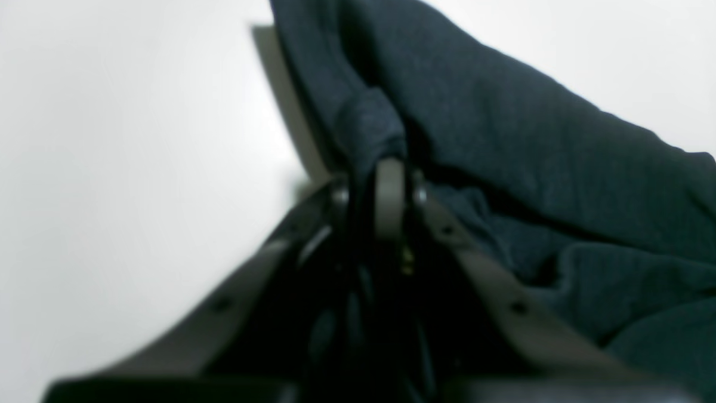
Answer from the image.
**Question:** Camera-to-point <160, 387> range (inches)?
**Answer:** Somewhere near 1.5 in.

**Question:** Find the depth of point <227, 393>. Give it in inches.
**Answer:** Close to 1.5 in.

**Question:** What's the additional depth of point <384, 192> compared with point <129, 394> (inches)?
**Answer:** About 2.3 in further away.

**Question:** Work out how far point <522, 316> is from the camera's viewpoint. Give it in inches.
**Answer:** 2.3 in.

**Question:** Give me the direct distance from point <160, 387> to point <522, 316>. Give it in inches.
**Answer:** 2.3 in or so.

**Question:** the depth at point <304, 188> (inches)?
**Answer:** The depth is 5.4 in.

**Question:** Estimate how far from the lens point <452, 254> is. Give it in inches.
**Answer:** I'd estimate 3.1 in.

**Question:** how far is it point <129, 394> to point <304, 188>
Give it in inches.
**Answer:** Roughly 4.0 in in a straight line.

